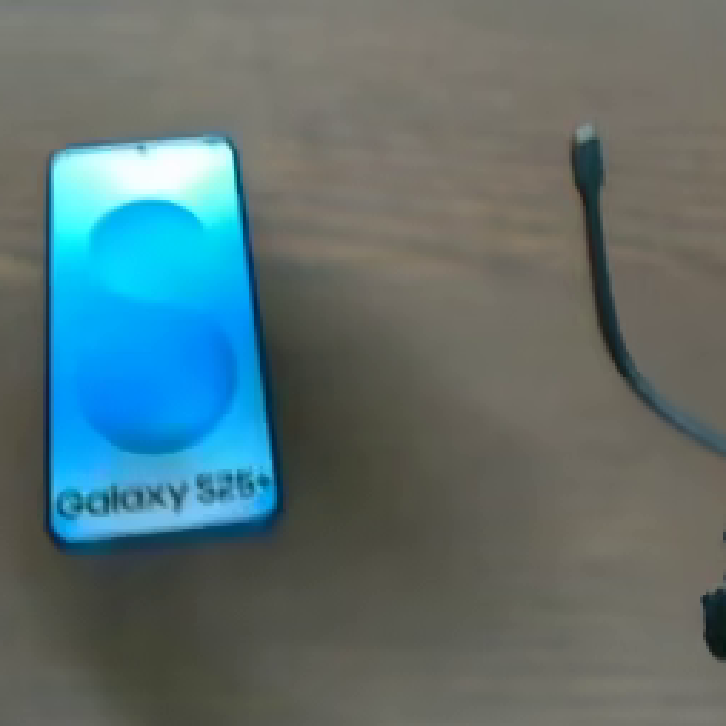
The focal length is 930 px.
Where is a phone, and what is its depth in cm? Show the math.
Pixel: (164, 470)
Edges: (48, 351), (258, 327)
Apparent size = sqrt((258 - 48)^2 + (351 - 327)^2) = 211 px
Real size ≈ 7.3 cm
Depth = focal length * real size / apparent size = 930 * 7.3 / 211 = 32.2 cm
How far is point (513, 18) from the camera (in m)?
0.441
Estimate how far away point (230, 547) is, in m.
0.297
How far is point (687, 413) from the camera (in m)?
0.334
